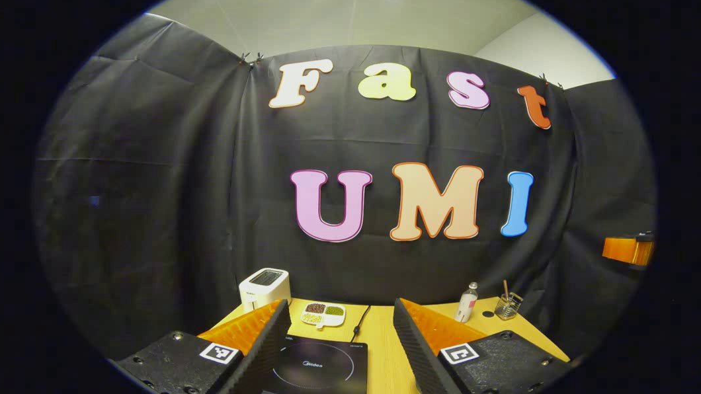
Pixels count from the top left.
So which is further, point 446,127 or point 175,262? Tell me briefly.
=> Point 446,127 is the farther one.
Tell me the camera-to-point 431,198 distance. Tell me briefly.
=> I'd say 0.690 metres.
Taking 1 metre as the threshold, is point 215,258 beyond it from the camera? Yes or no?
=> No.
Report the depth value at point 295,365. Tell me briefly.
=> About 0.329 metres from the camera.
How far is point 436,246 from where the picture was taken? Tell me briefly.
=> It's roughly 0.705 metres from the lens.
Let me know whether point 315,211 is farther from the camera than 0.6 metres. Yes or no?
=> Yes.
